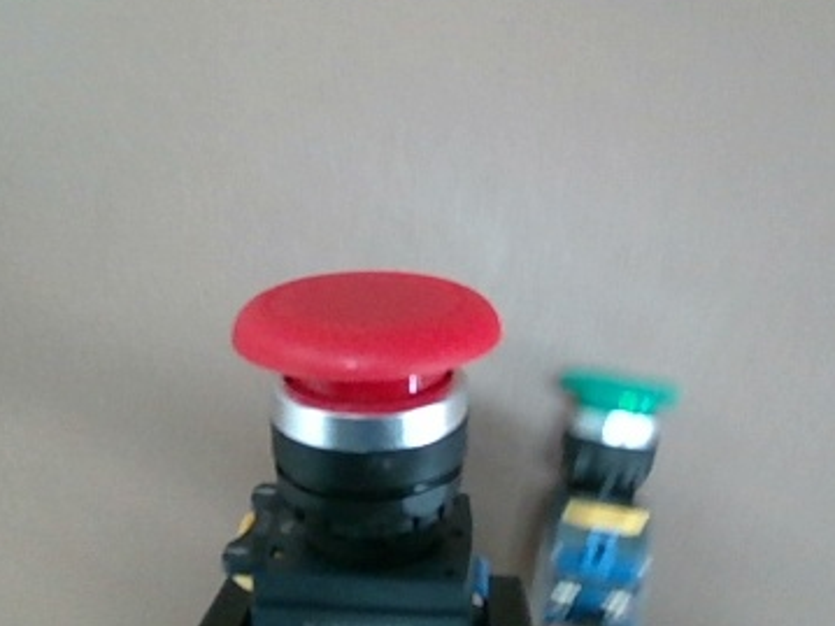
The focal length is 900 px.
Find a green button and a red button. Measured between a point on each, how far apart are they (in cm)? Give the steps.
Green button: at (612, 406), depth ≈ 27.3 cm
Red button: at (366, 326), depth ≈ 12.4 cm
Offset in the image plane ≈ 6.9 cm
Depth offset = 27.3 − 12.4 = 14.9 cm
Distance = √(offset in the image plane² + depth offset²) = √(6.9² + 14.9²) = 16.4 cm
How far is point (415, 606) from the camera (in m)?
0.126
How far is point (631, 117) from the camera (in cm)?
30.8
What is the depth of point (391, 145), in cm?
31.1
